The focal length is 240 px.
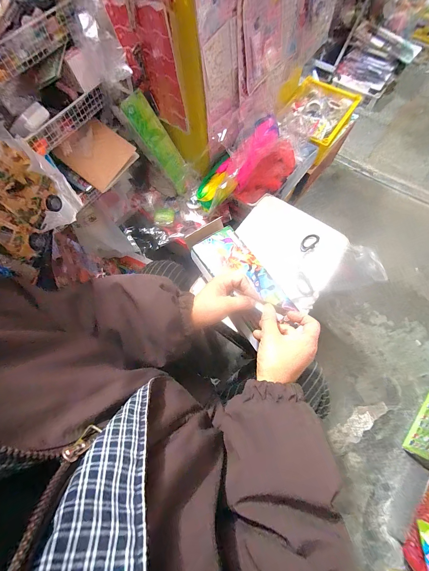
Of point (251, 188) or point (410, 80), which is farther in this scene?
point (410, 80)

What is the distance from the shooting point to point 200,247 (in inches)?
18.59

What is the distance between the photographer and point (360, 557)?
0.693 meters

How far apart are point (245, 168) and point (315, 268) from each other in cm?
33.1

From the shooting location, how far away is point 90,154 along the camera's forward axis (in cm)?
57.4

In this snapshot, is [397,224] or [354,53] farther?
[354,53]

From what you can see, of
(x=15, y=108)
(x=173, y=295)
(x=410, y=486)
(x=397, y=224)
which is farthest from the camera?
(x=397, y=224)

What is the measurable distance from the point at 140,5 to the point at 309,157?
0.616 m

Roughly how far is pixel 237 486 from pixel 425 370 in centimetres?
95.6

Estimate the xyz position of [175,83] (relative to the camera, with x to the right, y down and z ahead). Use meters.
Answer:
(-0.080, -0.421, 0.491)

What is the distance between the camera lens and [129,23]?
0.450 meters

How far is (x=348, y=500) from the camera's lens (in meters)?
0.714

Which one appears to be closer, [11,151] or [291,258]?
[11,151]

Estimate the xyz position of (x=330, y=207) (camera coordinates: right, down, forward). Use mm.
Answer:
(521, -349, 1059)

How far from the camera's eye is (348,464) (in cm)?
76.1

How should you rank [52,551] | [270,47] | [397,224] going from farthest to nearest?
[397,224], [270,47], [52,551]

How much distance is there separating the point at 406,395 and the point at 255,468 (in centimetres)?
89.2

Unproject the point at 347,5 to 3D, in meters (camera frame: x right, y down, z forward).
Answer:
(0.746, -1.573, 1.320)

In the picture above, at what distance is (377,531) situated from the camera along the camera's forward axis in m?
0.715

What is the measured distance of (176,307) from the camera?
1.048ft

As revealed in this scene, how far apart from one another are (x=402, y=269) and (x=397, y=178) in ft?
1.495

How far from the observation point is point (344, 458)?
2.527ft

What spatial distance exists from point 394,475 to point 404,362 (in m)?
0.361
